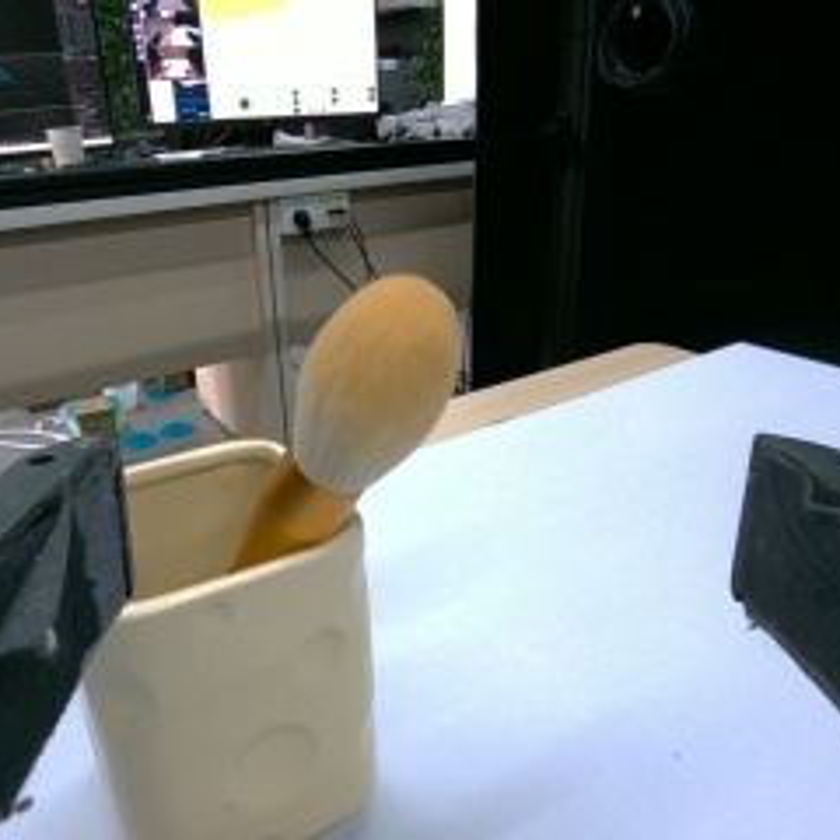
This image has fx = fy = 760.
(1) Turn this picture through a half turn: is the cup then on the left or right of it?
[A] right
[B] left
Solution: A
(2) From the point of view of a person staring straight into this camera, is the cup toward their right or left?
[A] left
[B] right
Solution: B
